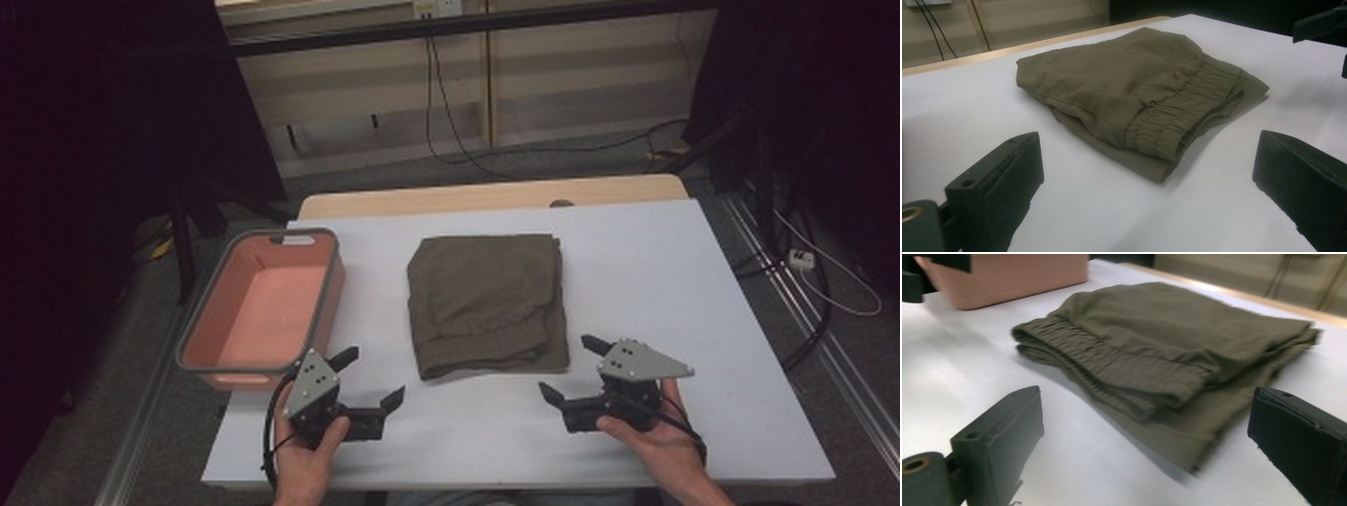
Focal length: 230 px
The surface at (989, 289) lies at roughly 0.345 m from the camera.
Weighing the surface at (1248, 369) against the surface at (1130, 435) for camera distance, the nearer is the surface at (1130, 435).
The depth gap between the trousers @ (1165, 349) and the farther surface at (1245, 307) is 0.162 m.
